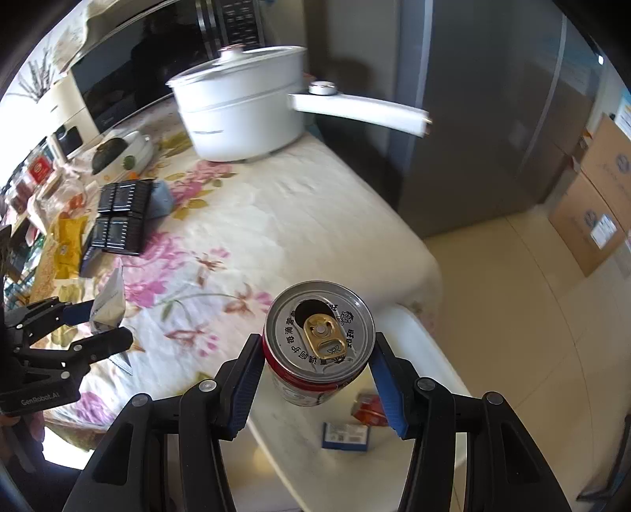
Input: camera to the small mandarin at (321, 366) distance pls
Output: The camera can't see the small mandarin from here.
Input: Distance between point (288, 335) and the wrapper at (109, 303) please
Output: The 3D distance between point (288, 335) and the wrapper at (109, 303) comes to 15.0 cm.
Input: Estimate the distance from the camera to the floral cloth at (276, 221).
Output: From where the picture was taken, the floral cloth at (276, 221) is about 28.9 cm away.
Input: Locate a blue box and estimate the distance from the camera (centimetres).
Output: (345, 435), 39.6 cm
